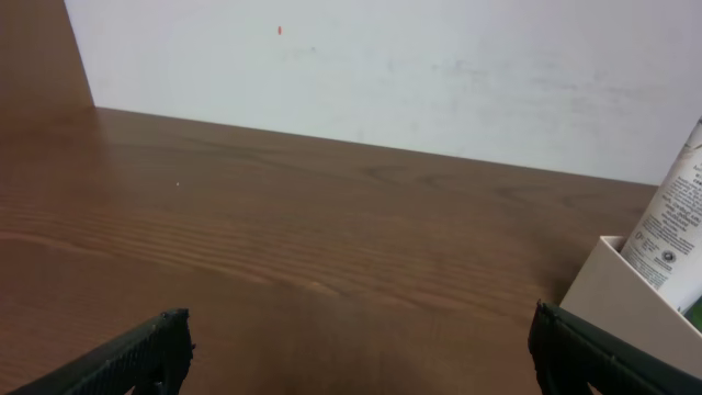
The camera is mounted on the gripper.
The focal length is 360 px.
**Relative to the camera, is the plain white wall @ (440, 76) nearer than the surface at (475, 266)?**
No.

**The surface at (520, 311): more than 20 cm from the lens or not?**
Yes.

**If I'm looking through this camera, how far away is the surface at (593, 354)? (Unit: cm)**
7.0 cm.

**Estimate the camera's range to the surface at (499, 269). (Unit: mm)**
377 mm.

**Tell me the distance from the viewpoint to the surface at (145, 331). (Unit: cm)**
7.7 cm.

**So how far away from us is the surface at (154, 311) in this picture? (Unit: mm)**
292 mm.

